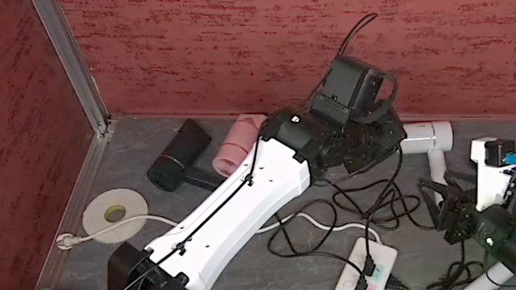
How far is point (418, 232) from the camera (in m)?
1.045
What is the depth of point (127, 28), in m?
1.081
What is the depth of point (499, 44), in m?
1.099
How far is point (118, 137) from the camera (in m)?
1.210
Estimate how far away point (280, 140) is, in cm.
57.8
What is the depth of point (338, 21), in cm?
105.5
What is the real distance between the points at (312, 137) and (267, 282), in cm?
47.2
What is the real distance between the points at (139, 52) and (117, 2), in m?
0.119
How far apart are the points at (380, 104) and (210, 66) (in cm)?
55.2
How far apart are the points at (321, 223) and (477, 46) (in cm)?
48.5
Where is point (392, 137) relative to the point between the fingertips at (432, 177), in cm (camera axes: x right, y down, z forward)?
-6.6, -5.6, -5.8
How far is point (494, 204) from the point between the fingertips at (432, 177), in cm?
11.4
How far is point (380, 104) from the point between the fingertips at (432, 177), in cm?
14.0
